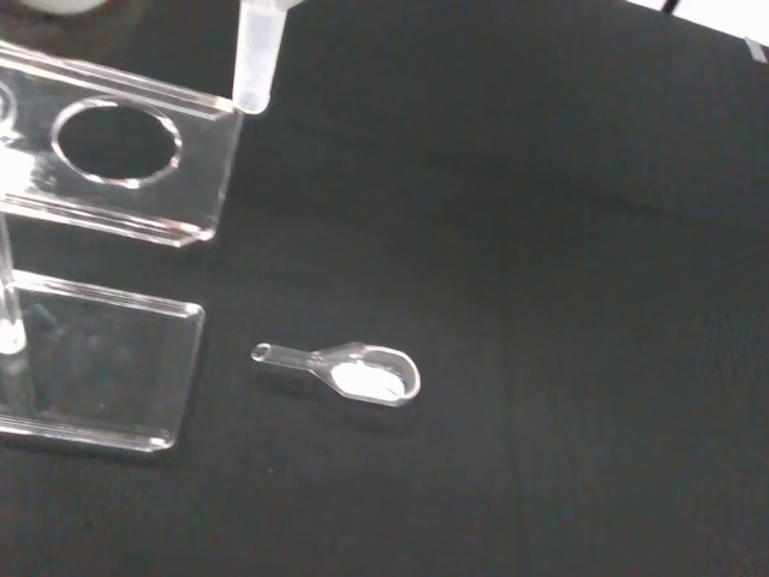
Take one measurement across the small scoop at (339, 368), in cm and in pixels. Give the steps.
Actual size ≈ 11.0 cm
Edges: (251, 353), (419, 382)
Size in pixels = √((419 - 251)² + (382 - 353)²) = 170 px
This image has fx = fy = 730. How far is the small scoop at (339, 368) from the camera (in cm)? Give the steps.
Distance = focal length · actual size / size in pixels = 730 · 11.0 / 170 = 47.2 cm
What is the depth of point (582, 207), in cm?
63.7
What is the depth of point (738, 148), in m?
0.76
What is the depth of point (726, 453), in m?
0.53
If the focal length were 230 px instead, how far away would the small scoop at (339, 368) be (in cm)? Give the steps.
Distance = focal length · actual size / size in pixels = 230 · 11.0 / 170 = 14.9 cm
